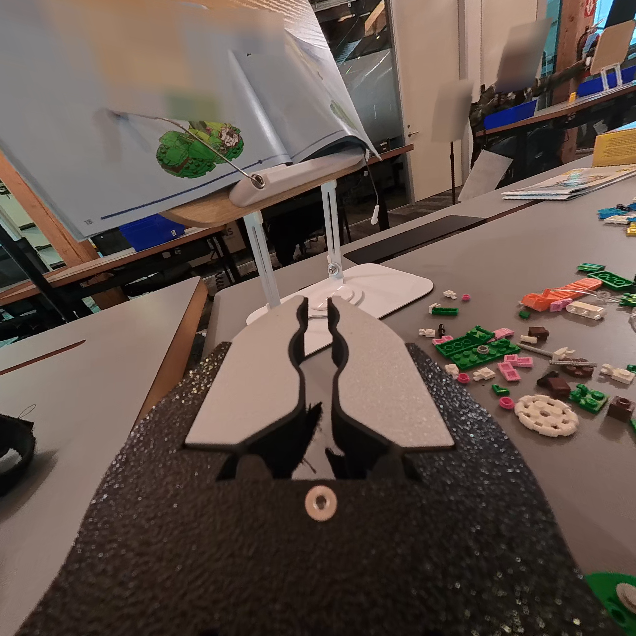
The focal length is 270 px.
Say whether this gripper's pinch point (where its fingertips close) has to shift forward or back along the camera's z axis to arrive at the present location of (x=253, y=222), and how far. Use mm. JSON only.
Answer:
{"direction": "forward", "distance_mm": 118}

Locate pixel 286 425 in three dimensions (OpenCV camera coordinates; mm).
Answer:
(-8, 27, 68)

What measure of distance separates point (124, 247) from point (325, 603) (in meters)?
2.945

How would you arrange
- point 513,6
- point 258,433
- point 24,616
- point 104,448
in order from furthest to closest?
1. point 513,6
2. point 104,448
3. point 24,616
4. point 258,433

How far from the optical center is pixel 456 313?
266mm

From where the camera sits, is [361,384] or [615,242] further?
[615,242]

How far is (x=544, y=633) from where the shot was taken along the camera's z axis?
0.120 feet

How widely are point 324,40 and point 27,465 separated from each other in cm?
52.4

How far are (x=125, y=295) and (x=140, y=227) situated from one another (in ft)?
4.011

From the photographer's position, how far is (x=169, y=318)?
35.8cm

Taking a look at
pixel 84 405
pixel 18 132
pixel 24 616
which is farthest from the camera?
pixel 84 405

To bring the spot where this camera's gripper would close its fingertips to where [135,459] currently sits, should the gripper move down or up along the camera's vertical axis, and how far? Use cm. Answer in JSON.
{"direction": "down", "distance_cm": 4.1}

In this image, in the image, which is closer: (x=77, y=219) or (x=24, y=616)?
(x=24, y=616)

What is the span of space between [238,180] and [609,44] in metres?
3.113

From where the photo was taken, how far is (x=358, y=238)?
3.224m

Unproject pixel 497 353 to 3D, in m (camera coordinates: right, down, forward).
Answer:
(0.139, 0.028, 0.206)

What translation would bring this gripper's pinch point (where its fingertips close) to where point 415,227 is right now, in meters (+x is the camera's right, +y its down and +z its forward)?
(0.209, -0.186, 0.430)

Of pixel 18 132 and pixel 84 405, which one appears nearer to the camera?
pixel 18 132

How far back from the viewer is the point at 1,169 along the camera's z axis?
5.895 feet

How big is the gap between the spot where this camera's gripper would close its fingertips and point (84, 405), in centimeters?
22.8

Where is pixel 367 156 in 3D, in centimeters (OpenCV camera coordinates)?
(6.2, -20.5, 33.8)

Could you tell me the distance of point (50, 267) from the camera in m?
3.041

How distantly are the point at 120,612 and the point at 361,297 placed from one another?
330 mm

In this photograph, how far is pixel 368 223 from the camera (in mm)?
3731

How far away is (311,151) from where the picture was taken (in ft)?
0.834

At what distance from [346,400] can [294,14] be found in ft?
1.437

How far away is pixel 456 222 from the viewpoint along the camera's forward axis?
20.44 inches
